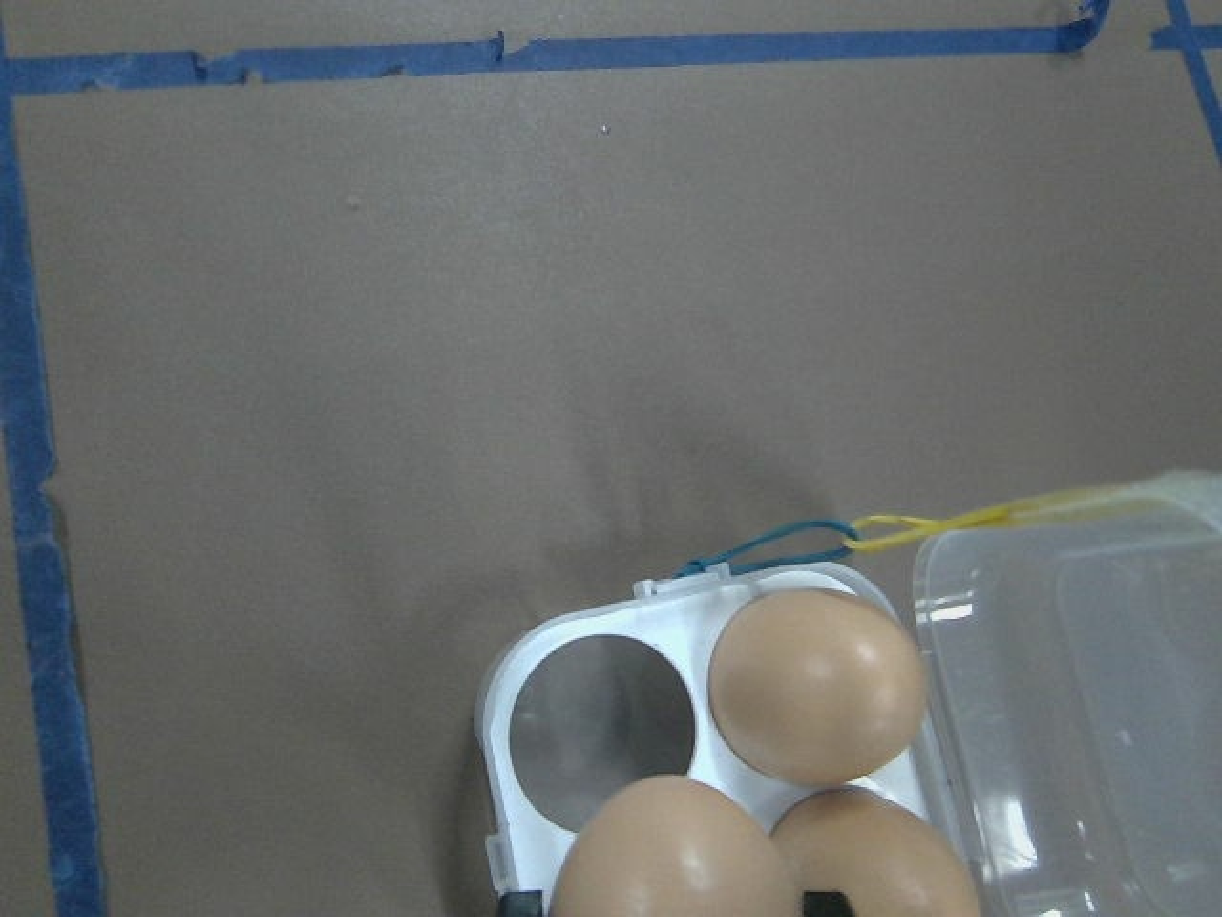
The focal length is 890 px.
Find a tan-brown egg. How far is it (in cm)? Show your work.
Location: (673, 849)
Opposite edges: (573, 846), (774, 846)
Apparent size = 774 - 573 = 201 px
Real size ≈ 3.5 cm
Distance = focal length * real size / apparent size = 890 * 3.5 / 201 = 15.5 cm
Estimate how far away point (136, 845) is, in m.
0.19
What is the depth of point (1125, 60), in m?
0.32
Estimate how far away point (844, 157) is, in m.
0.28
